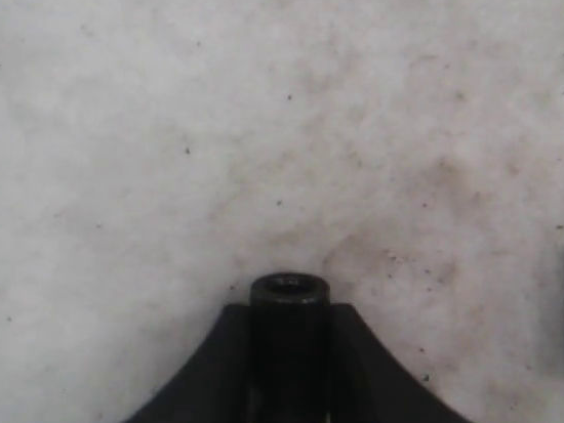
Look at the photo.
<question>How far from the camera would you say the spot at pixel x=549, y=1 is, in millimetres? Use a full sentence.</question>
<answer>The range from the camera to the spot at pixel x=549, y=1 is 111 millimetres.</answer>
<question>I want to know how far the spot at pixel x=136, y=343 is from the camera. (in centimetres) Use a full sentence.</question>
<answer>Seen from the camera, the spot at pixel x=136, y=343 lies at a depth of 11.6 centimetres.</answer>
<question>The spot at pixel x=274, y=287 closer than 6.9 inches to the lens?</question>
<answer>Yep</answer>
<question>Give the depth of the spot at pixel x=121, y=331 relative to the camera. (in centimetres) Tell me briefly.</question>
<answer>The depth of the spot at pixel x=121, y=331 is 11.5 centimetres.</answer>
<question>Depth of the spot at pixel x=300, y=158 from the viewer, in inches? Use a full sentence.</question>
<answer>The spot at pixel x=300, y=158 lies at roughly 4.4 inches from the camera.</answer>
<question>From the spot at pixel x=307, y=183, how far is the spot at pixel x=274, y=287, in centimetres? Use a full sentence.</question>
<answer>The estimated distance from the spot at pixel x=274, y=287 to the spot at pixel x=307, y=183 is 2.4 centimetres.</answer>
